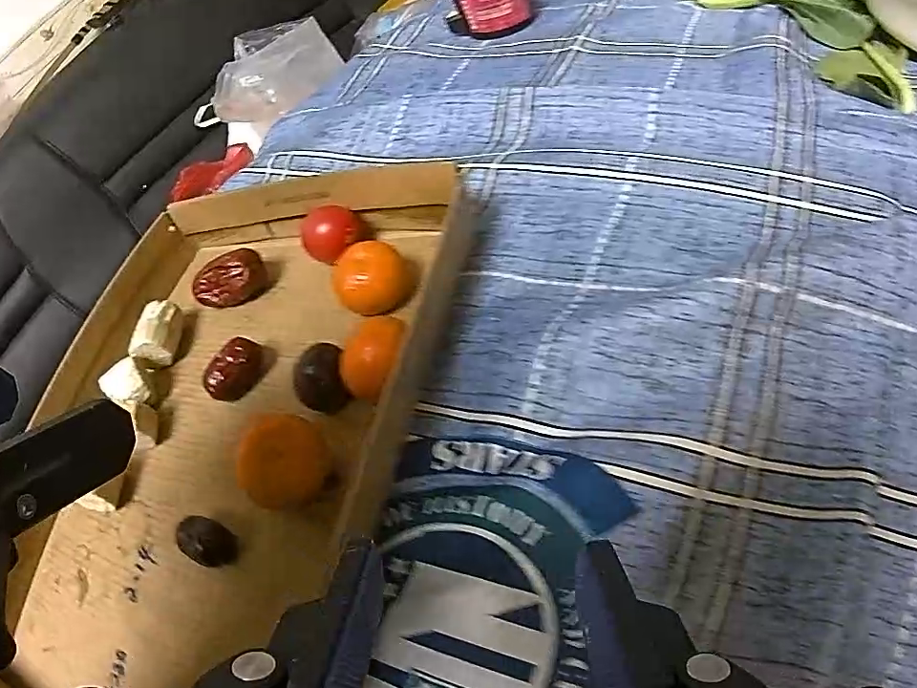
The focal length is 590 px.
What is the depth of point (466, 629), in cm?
17.9
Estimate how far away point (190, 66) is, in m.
0.885
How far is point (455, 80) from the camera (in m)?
0.369
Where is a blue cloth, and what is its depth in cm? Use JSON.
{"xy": [735, 283], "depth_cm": 19.6}
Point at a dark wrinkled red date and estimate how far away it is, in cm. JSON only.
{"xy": [225, 283], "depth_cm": 28.1}
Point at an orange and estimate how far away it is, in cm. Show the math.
Location: (284, 460)
Edges: (284, 414), (284, 508)
Span in the image = 508 - 414 = 94 px
Real span ~ 3.5 cm
Depth = focal length * real span / span in the image = 590 * 3.5 / 94 = 22.0 cm
